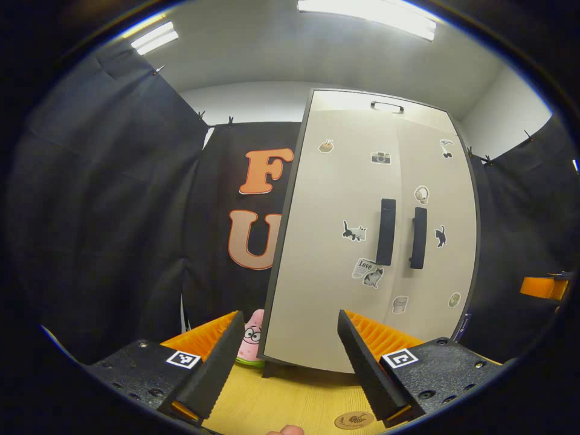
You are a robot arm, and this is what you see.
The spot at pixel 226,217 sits 38.8 inches from the camera.
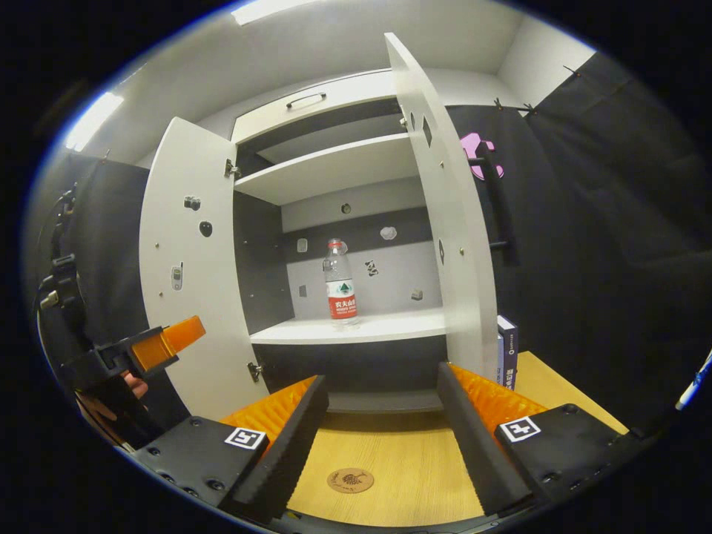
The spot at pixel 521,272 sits 32.1 inches from the camera.
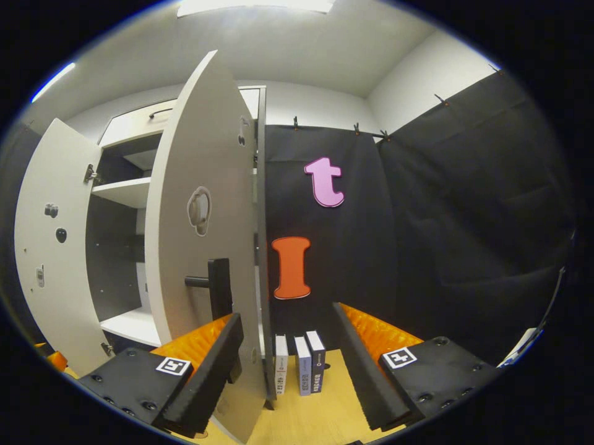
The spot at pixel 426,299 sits 28.1 inches from the camera.
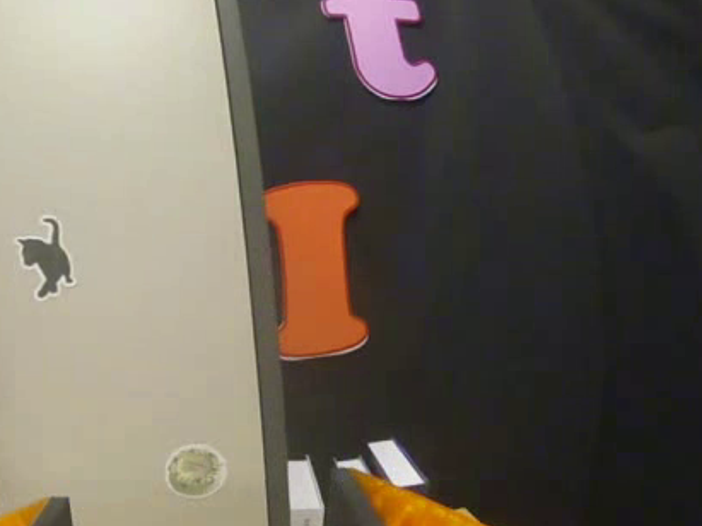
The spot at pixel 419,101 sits 38.2 inches from the camera.
